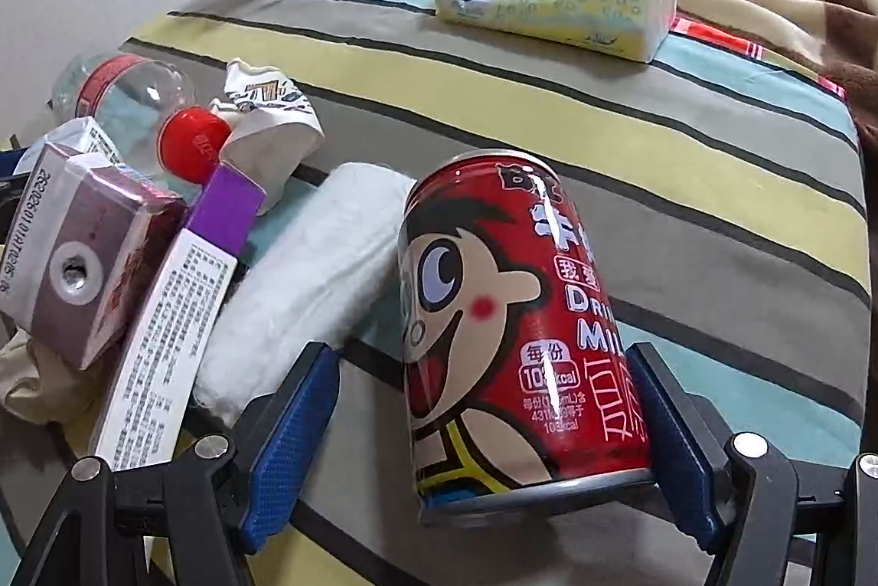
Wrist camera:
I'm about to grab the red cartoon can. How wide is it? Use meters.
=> 0.047 m
